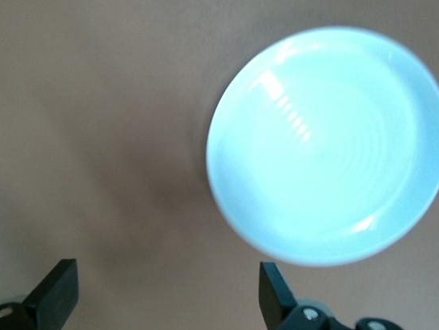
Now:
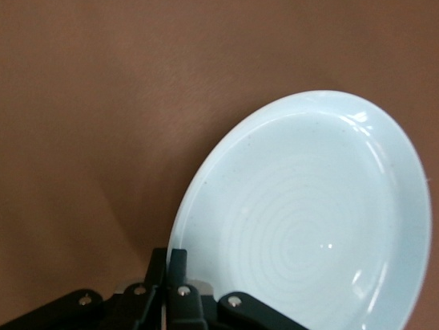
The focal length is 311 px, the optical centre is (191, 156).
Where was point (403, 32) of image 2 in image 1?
out of view
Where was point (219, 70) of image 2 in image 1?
[271, 20]
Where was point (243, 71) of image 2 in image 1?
[292, 16]
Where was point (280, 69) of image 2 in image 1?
[325, 7]
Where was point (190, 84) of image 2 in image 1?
[250, 37]
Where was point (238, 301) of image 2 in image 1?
on the gripper
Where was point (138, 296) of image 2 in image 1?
on the gripper
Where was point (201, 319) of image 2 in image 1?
on the gripper
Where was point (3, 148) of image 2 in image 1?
[124, 113]
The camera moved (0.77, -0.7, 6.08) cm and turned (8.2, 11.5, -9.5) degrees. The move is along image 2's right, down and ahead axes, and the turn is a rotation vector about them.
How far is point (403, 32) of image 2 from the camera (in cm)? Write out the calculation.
Same point in image 1: out of view, so can't triangulate
Estimated depth: about 20.4 cm
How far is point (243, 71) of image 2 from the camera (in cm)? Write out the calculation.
Same point in image 1: (292, 16)
Lens distortion: small
Without the rotation = (292, 16) rotated by (-8.2, -11.5, 9.5) degrees = (239, 83)
Disparity in y = 83 - 71 = 12 px
Pixels from centre = 83 - 156 = -73 px
Depth = (focal length * move down - pixels from centre * move ahead) / disparity = (311 * (-0.7) - (-73) * 6.08) / 12 = (-217.7 - (-443.84)) / 12 = 226.14 / 12 = 18.8 cm
